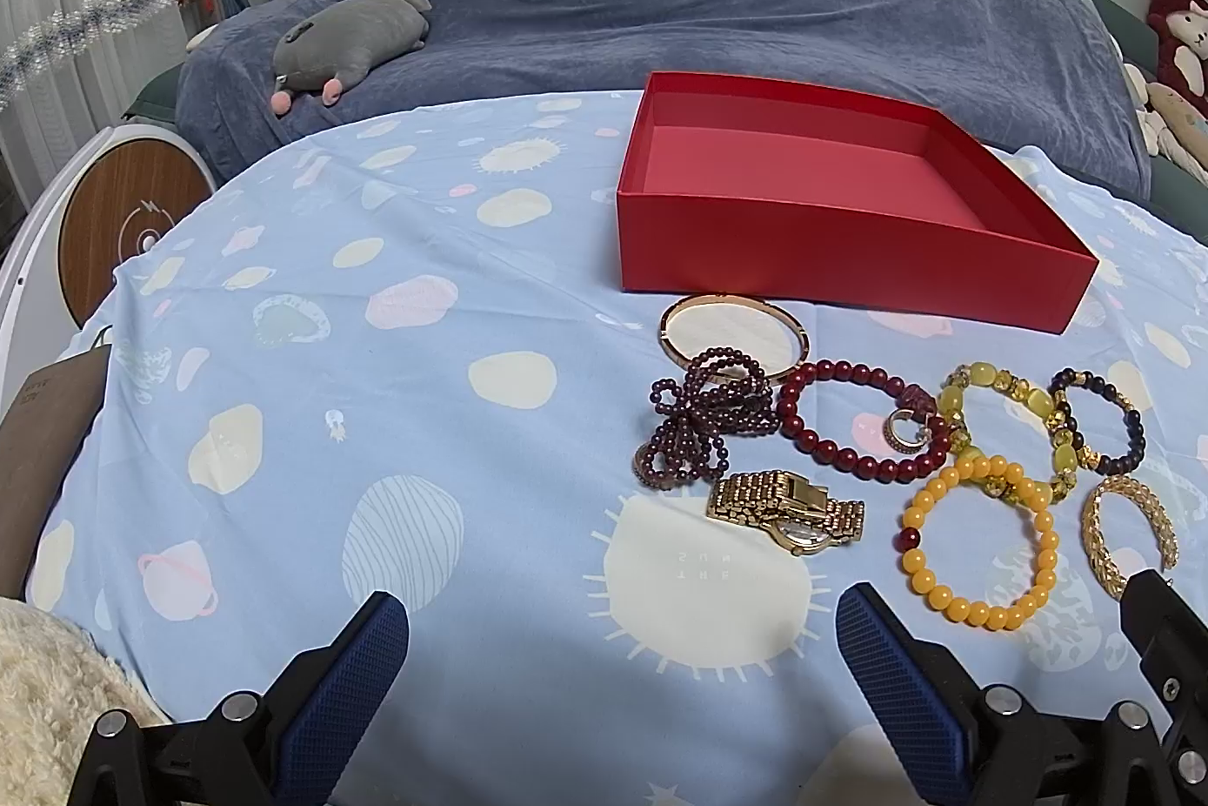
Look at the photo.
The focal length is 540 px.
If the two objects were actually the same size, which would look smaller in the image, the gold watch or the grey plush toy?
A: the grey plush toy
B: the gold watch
A
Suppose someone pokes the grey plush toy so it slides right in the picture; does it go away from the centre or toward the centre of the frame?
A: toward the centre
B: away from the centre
A
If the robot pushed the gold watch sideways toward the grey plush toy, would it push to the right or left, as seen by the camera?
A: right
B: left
B
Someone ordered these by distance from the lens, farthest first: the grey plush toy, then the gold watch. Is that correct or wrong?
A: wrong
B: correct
B
